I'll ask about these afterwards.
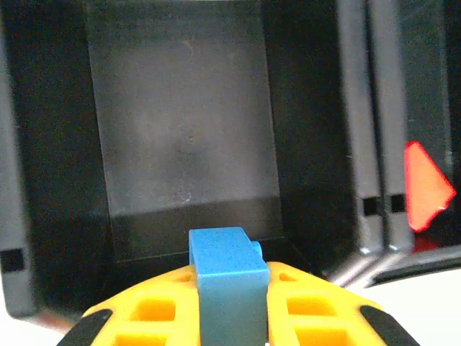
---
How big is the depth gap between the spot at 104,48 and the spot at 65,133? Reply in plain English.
Close to 4.0 centimetres.
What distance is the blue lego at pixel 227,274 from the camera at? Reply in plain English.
It's roughly 7.0 centimetres from the lens.
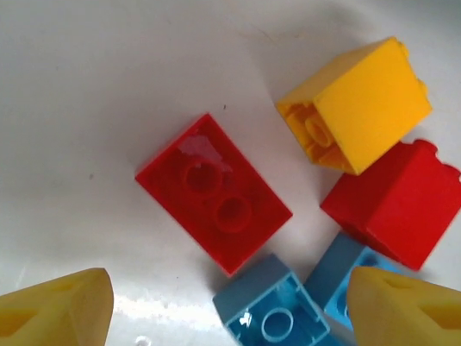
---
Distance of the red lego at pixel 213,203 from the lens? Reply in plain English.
About 11.6 centimetres.
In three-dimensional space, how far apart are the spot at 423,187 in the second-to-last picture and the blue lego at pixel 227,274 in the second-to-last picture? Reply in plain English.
Just about 13.3 centimetres.
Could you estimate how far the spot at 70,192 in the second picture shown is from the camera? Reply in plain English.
It's roughly 12.2 centimetres from the lens.
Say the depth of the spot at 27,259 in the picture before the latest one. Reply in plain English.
The depth is 8.2 centimetres.
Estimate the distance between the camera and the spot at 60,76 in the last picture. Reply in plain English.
Its depth is about 11.6 centimetres.
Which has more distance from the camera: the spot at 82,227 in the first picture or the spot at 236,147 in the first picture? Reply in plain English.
The spot at 236,147 in the first picture is farther.
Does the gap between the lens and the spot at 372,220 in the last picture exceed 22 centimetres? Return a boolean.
false
